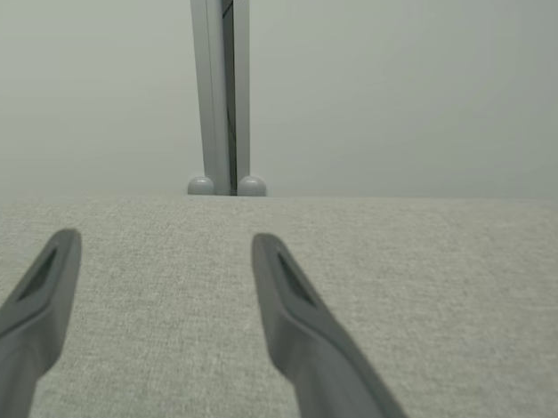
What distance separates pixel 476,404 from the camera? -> 168 millimetres
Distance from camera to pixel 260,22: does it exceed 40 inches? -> no
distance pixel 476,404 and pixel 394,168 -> 451 millimetres
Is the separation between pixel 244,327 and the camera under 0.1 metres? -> no
